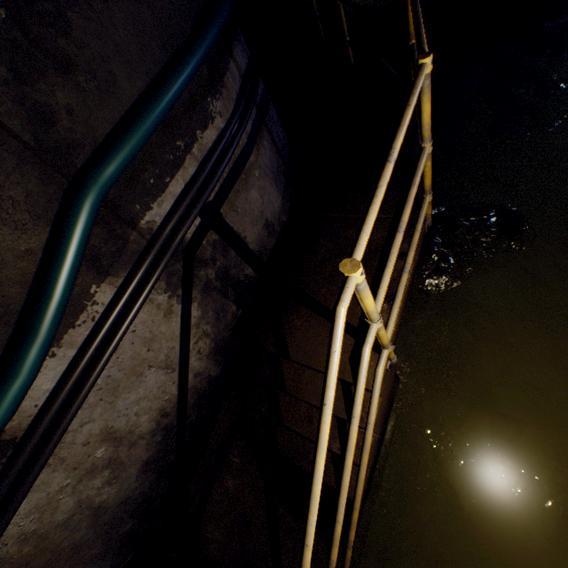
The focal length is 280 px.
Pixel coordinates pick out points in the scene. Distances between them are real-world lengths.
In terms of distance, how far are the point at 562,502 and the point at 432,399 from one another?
99 centimetres

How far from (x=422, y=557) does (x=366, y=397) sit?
1.34m

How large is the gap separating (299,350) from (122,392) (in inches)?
50.9

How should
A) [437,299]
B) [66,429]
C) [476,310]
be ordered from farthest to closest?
1. [437,299]
2. [476,310]
3. [66,429]

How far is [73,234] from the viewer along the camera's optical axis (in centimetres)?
136

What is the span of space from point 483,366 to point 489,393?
237 millimetres

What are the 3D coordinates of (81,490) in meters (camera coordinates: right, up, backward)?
(-1.28, -1.30, -1.79)

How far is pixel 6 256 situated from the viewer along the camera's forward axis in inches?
50.2

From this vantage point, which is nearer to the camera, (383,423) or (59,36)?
(59,36)

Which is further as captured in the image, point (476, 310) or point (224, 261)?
point (476, 310)

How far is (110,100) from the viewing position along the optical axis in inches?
58.7

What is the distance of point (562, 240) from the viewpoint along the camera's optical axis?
2.80 metres

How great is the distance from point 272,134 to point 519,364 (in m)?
3.19

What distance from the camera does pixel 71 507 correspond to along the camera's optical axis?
1756 millimetres

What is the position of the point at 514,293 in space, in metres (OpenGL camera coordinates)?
(2.24, -0.09, -2.76)

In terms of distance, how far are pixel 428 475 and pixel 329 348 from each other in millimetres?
2206

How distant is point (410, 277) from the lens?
2266mm

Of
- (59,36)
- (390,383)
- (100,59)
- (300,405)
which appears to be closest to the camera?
(59,36)

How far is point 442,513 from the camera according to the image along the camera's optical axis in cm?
225

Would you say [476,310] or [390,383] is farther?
[476,310]

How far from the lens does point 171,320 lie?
6.95ft

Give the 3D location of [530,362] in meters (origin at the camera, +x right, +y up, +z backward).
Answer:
(2.14, -0.68, -2.46)

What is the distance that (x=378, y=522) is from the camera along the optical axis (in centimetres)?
239
